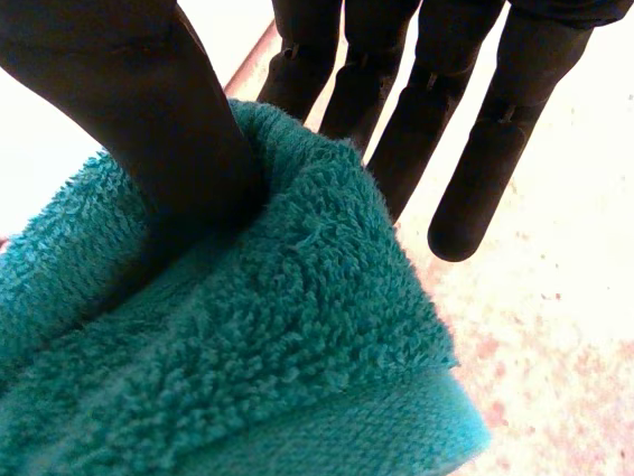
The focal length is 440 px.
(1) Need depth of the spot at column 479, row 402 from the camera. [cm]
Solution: approx. 60.7 cm
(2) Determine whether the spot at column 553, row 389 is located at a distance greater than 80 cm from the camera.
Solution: no
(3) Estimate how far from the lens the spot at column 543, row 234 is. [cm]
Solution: approx. 63.9 cm
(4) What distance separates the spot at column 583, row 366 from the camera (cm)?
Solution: approx. 57.0 cm
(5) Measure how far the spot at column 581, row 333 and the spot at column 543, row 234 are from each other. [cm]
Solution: approx. 14.6 cm
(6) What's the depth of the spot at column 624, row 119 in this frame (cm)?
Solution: approx. 63.6 cm
